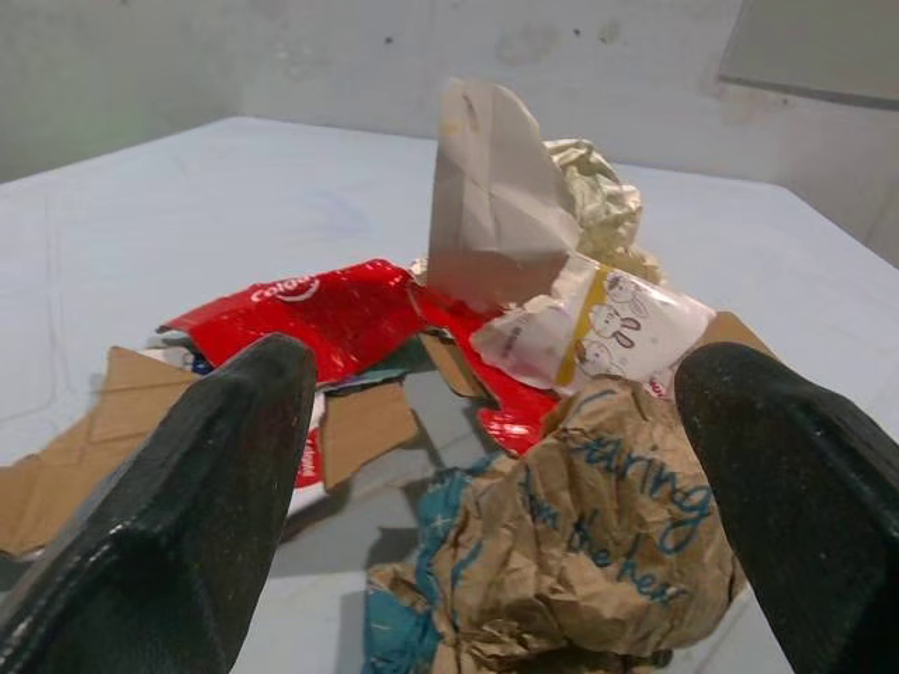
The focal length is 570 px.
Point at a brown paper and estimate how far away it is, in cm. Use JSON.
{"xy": [370, 421], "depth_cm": 20.8}
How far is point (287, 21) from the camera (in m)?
0.833
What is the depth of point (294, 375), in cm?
9.1
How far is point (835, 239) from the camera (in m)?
0.629
